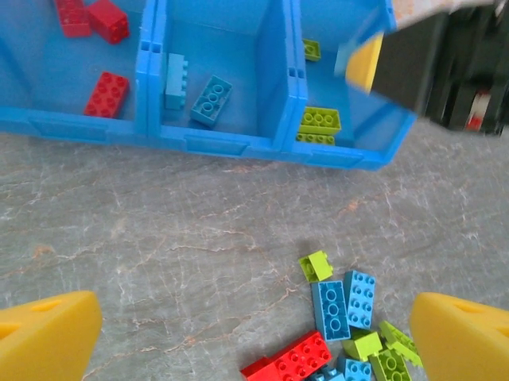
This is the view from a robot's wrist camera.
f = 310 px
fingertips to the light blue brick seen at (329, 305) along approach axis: 19.8cm
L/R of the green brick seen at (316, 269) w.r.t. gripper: right
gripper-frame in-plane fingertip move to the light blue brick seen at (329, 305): right by 8.7cm / down by 20.4cm
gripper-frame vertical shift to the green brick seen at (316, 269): down by 16.6cm
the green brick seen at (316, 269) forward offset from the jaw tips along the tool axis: 21.7cm
